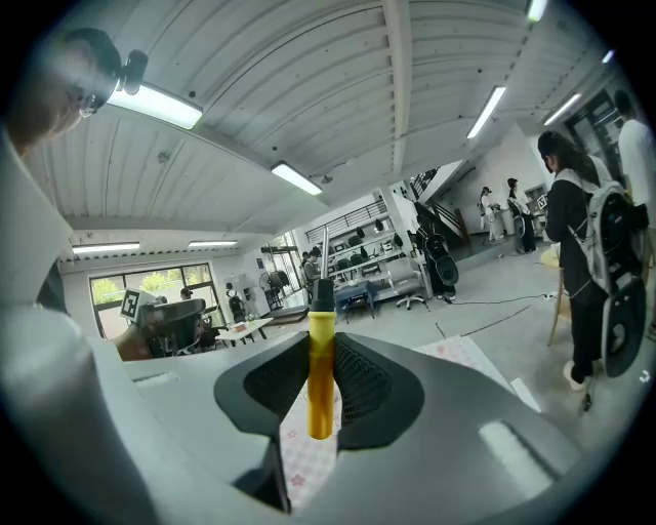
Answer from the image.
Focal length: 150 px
Input: How far does the spot at pixel x=304, y=217 lie from the point of view of this shot?
Output: Approx. 4.09 metres
Input: Report the point-to-point distance between the spot at pixel x=304, y=217 and the spot at pixel x=295, y=322.
Output: Approx. 2.81 metres
Input: Estimate the camera's range to the spot at pixel x=446, y=316.
Output: Approx. 1.73 metres
